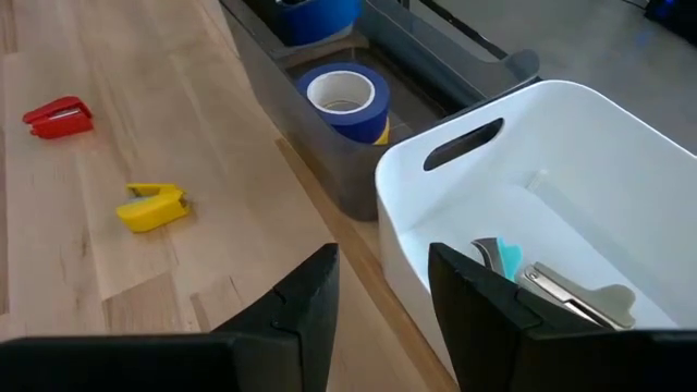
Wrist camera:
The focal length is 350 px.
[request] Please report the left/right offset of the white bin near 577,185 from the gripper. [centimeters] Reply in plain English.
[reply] The left/right displacement of the white bin near 577,185 relative to the tool tip is 12.5 centimeters right.
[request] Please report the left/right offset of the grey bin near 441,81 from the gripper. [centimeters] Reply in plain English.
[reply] The left/right displacement of the grey bin near 441,81 relative to the tool tip is 5.8 centimeters right.
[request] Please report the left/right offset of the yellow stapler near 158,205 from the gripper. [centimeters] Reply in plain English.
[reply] The left/right displacement of the yellow stapler near 158,205 relative to the tool tip is 13.4 centimeters left.
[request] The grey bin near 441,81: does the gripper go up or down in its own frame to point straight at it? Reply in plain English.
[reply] In the gripper's own frame, the vertical direction toward the grey bin near 441,81 is up.
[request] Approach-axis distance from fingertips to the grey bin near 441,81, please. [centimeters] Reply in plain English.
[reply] Only counting the approach direction, the grey bin near 441,81 is forward of the fingertip plane by 20.8 centimeters.
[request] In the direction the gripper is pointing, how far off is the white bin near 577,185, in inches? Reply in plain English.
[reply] Moving straight along its axis, the tool tip reaches the level of the white bin near 577,185 after 4.3 inches.
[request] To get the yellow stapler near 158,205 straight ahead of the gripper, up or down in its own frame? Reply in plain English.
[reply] For pointing at the yellow stapler near 158,205, the required vertical shift in the gripper's own frame is down.
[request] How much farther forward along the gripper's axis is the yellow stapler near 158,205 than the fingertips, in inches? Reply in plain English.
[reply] Along where the gripper points, the separation between its tips and the yellow stapler near 158,205 is 4.2 inches.
